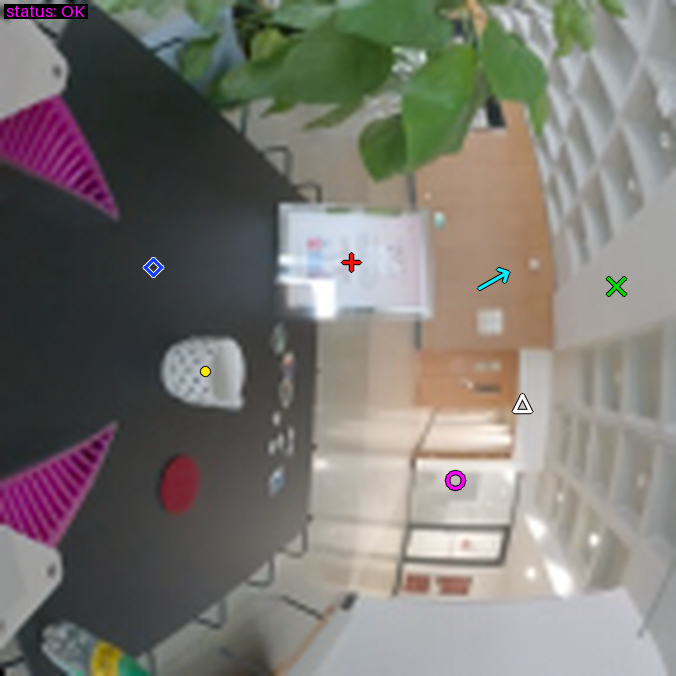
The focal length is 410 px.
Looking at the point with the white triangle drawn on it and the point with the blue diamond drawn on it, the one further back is the point with the white triangle drawn on it.
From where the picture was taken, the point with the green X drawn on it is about 3.94 m away.
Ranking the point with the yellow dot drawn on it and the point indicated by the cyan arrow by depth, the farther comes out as the point indicated by the cyan arrow.
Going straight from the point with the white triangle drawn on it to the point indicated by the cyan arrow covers 2.33 m.
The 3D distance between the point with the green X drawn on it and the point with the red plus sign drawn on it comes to 4.50 m.
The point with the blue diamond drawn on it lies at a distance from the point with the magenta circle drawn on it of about 7.12 m.
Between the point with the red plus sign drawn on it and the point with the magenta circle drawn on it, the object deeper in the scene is the point with the magenta circle drawn on it.
